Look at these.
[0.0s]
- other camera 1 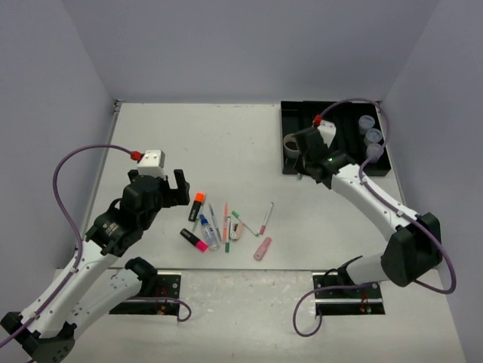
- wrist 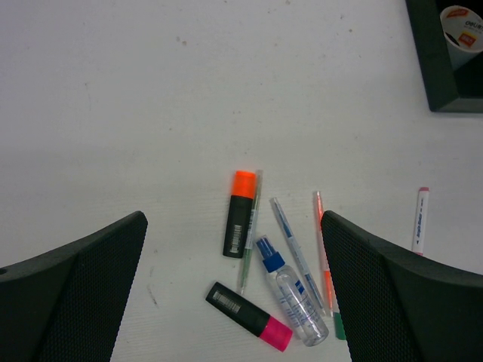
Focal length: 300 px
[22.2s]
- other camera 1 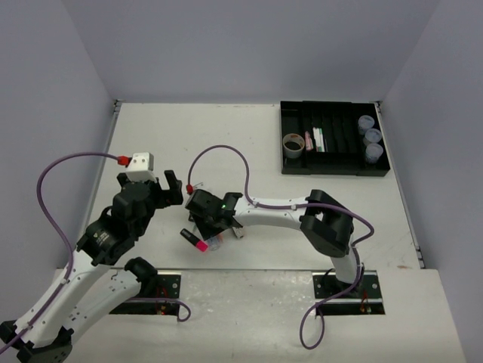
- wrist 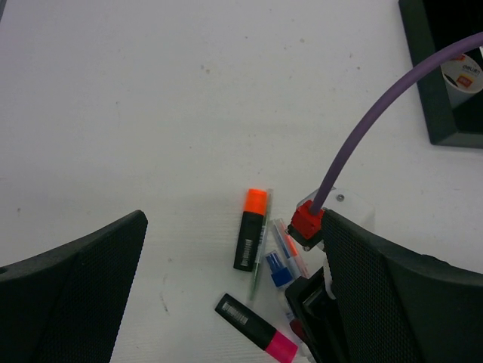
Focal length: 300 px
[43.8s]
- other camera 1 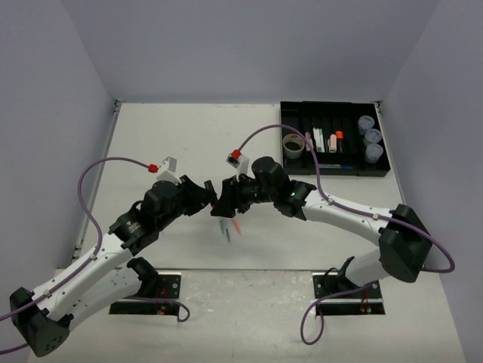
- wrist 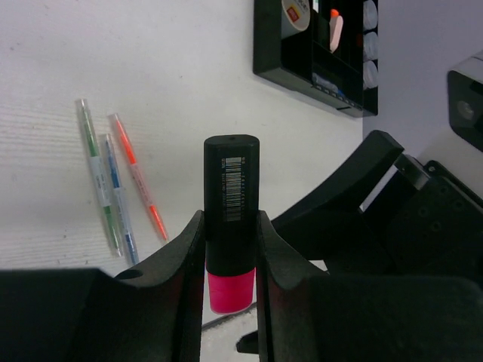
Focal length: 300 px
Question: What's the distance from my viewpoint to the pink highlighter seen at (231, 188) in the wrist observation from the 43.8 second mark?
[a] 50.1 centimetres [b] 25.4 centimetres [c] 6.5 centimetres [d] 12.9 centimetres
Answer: d

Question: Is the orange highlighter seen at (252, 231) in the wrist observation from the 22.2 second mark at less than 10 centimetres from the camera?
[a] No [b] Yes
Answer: a

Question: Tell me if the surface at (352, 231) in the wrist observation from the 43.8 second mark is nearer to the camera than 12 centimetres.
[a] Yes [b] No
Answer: b

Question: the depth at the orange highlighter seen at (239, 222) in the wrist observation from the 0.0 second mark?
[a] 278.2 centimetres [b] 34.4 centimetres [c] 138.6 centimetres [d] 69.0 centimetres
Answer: b

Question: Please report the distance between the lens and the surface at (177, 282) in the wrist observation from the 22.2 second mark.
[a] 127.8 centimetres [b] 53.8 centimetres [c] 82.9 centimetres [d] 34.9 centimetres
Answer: d

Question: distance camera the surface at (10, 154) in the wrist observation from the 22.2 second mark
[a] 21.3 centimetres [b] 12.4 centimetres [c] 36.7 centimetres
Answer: c

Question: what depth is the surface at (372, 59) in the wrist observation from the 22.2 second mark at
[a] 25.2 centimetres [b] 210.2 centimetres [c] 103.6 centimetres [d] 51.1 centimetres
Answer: d

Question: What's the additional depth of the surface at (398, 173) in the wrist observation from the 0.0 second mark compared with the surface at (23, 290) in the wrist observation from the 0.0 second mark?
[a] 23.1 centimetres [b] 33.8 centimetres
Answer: b

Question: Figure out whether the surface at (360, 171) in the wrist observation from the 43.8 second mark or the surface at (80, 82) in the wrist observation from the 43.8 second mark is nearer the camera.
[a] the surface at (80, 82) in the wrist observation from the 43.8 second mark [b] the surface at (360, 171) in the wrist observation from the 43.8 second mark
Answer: b

